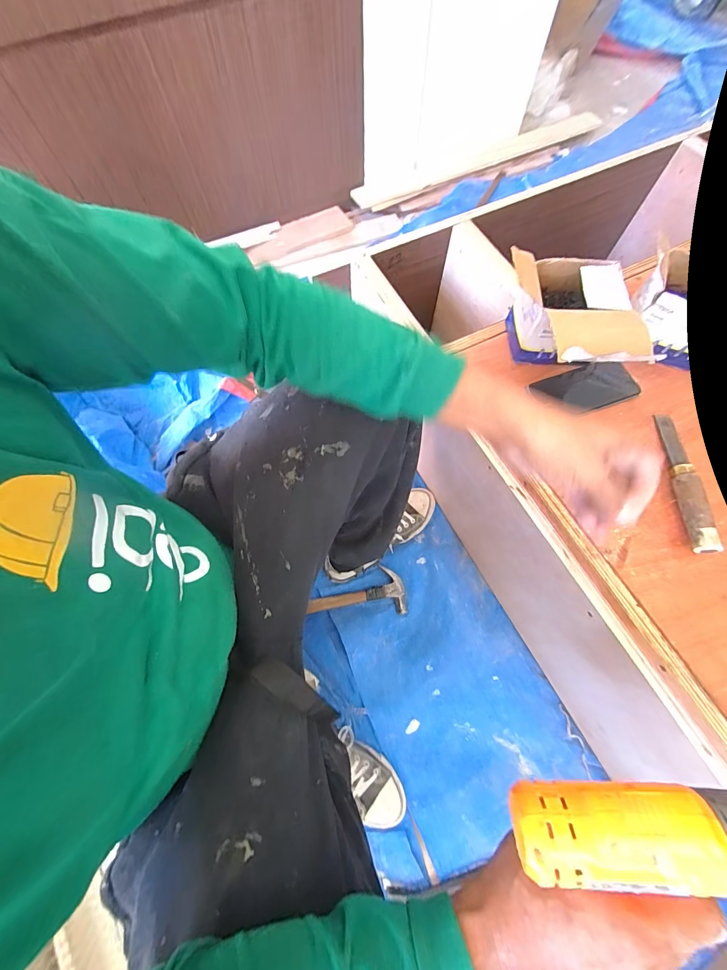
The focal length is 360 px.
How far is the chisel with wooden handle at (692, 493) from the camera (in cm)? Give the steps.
Endpoints: (663, 416), (709, 553)
Actual span ≈ 19.0 cm
Apparent span = √((709 − 663)² + (553 − 416)²) = 145 px
Distance = focal length × actual span ÷ apparent span = 360 × 19.0 ÷ 145 = 47.2 cm
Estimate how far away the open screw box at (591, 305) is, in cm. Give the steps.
Endpoints: (505, 325), (646, 325)
Actual span ≈ 19.8 cm
Apparent span = 646 − 505 = 141 px
Distance = focal length × actual span ÷ apparent span = 360 × 19.8 ÷ 141 = 50.6 cm
